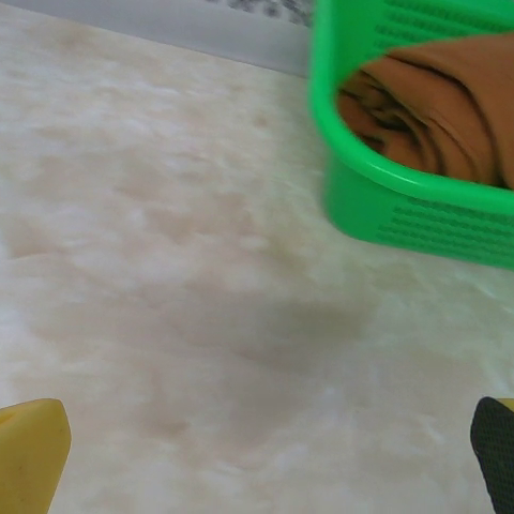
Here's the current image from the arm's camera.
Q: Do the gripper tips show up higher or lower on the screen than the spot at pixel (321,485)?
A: higher
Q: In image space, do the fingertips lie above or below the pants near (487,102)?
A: below
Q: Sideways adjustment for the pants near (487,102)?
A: right by 12.0 centimetres
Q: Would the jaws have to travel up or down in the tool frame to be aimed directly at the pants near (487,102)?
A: up
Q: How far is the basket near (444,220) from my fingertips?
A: roughly 20.8 centimetres
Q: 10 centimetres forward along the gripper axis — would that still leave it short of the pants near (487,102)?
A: yes
